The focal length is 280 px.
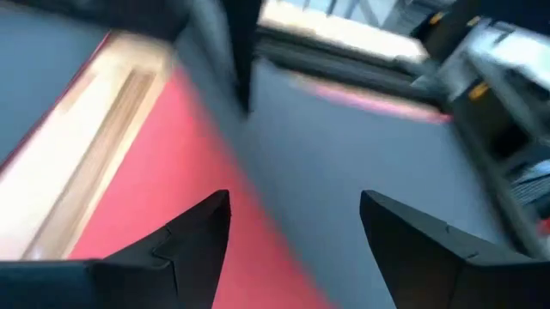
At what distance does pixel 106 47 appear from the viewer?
0.261 m

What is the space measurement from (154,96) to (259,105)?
9.2 centimetres

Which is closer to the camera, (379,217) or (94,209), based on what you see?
(379,217)

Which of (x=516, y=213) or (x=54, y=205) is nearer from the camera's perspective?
(x=54, y=205)

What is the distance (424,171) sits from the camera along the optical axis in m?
0.262

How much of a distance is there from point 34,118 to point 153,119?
7.7 cm

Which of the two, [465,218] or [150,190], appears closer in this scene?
[150,190]

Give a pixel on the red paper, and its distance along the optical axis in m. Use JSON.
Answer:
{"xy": [172, 147], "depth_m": 0.209}

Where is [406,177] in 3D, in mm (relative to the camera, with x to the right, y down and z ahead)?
(120, 20, 251)

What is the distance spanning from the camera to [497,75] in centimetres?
82.8

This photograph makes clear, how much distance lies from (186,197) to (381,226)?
13.5 centimetres

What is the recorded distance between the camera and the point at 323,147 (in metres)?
0.250

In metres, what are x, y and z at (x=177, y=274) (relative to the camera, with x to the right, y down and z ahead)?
(-0.019, 0.024, 0.055)

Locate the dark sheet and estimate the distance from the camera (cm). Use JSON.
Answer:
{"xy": [361, 154], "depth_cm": 25.6}

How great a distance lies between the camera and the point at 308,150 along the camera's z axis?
0.797ft

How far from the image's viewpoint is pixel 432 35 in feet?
2.366

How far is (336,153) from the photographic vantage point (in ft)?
0.819

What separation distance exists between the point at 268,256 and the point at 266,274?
1.1 centimetres

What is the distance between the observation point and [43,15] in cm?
26.6
